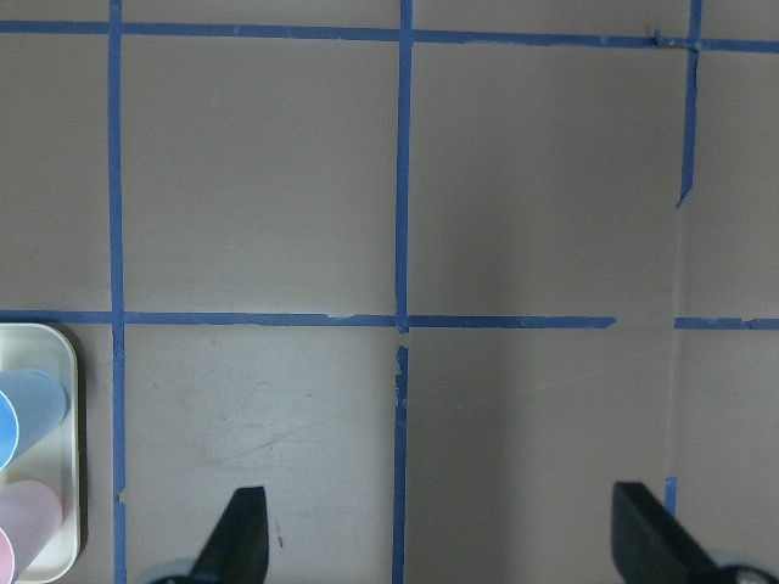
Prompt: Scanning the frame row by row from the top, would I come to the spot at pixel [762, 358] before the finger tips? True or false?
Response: True.

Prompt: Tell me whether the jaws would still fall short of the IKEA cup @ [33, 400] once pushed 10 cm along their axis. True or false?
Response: true

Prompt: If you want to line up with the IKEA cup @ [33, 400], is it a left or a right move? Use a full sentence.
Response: The lateral correction needed for the IKEA cup @ [33, 400] is to the left.

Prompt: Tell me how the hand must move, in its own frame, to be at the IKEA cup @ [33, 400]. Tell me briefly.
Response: Go 28.2 cm left, 5.1 cm down and 25.3 cm forward.

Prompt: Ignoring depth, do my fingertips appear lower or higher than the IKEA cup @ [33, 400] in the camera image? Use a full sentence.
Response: The fingertips are lower in the camera image.

